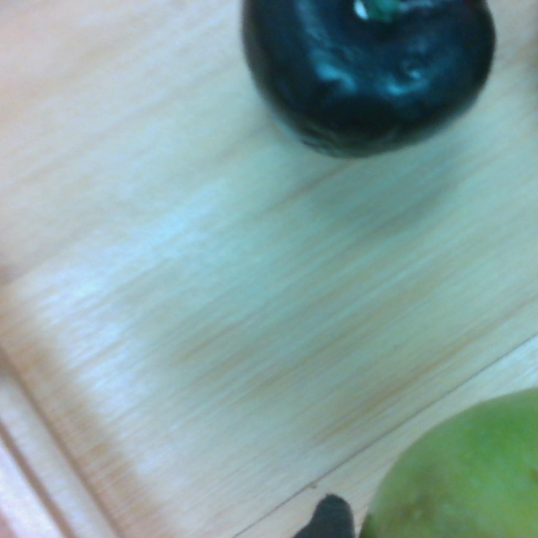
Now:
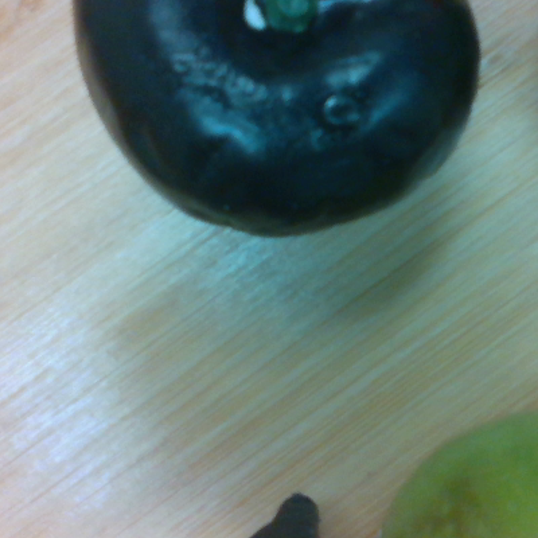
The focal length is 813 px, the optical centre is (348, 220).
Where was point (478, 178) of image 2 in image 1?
[481, 136]
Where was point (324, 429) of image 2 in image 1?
[366, 313]
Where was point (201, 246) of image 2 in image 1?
[282, 177]
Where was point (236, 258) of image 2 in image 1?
[306, 187]
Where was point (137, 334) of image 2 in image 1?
[235, 237]
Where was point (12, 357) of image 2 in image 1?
[144, 250]
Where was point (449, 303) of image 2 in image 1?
[459, 225]
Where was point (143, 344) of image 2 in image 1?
[238, 245]
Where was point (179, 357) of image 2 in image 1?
[263, 255]
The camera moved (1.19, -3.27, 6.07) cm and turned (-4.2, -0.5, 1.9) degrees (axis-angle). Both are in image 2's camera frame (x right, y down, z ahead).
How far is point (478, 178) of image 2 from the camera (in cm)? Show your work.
Match in image 1: (481, 136)
Lens distortion: small
Without the rotation = (481, 136) rotated by (4.2, 0.5, -1.9) degrees = (486, 70)
Shift in y = 70 − 178 = -108 px
Pixels from centre = 70 − 220 = -150 px
Depth = (focal length × move down − pixels from centre × move ahead) / shift = (813 × (-3.27) − (-150) × 6.07) / (-108) = (-2658.51 − (-910.5)) / (-108) = -1748.01 / (-108) = 16.2 cm
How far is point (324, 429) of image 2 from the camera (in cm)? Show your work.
Match in image 1: (366, 313)
Lens distortion: small
Without the rotation = (366, 313) rotated by (4.2, 0.5, -1.9) degrees = (375, 252)
Shift in y = 252 − 429 = -177 px
Pixels from centre = 252 − 220 = 32 px
Depth = (focal length × move down − pixels from centre × move ahead) / shift = (813 × (-3.27) − 32 × 6.07) / (-177) = (-2658.51 − 194.24) / (-177) = -2852.75 / (-177) = 16.1 cm
